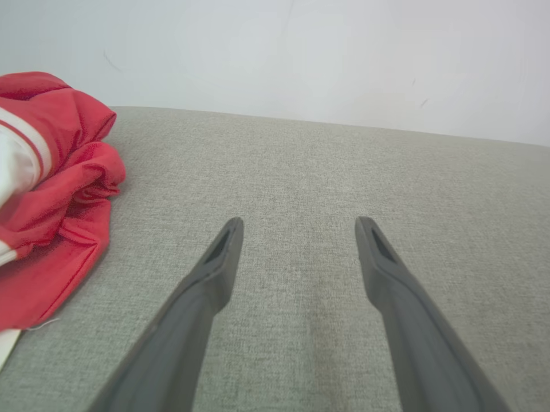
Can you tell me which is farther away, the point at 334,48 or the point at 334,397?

point at 334,48

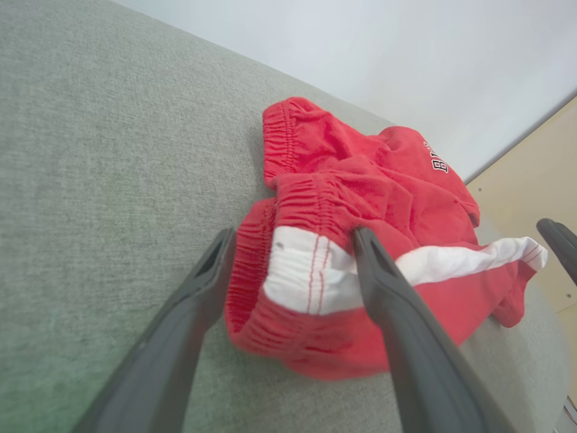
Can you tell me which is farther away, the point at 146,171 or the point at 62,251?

point at 146,171

